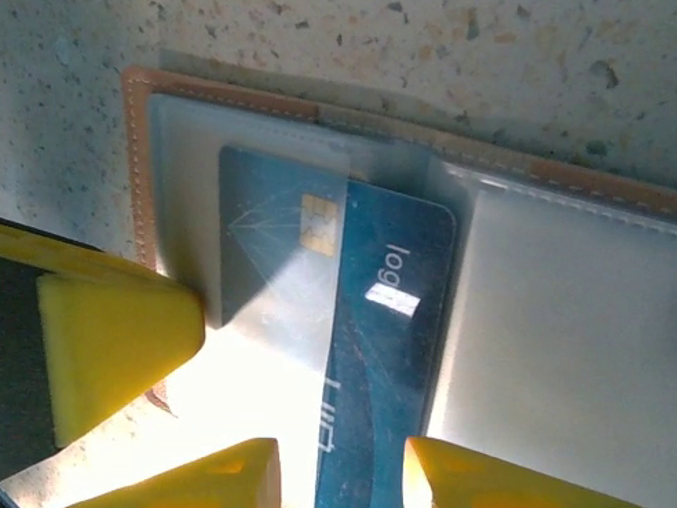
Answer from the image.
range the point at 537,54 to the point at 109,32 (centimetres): 11.0
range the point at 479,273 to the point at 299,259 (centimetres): 3.7
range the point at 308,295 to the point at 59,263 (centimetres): 5.3
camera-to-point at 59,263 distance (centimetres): 11.2
